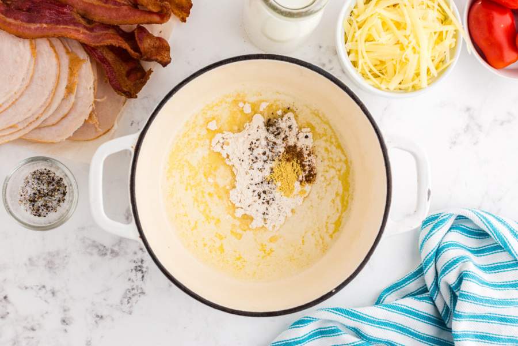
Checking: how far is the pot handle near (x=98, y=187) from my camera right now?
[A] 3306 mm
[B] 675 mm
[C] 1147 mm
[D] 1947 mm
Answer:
[B]
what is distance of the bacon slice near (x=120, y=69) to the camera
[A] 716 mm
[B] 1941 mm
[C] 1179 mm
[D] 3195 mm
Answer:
[A]
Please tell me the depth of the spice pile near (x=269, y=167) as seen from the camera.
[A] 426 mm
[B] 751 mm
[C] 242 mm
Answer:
[B]
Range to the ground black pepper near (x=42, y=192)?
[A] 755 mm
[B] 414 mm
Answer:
[A]
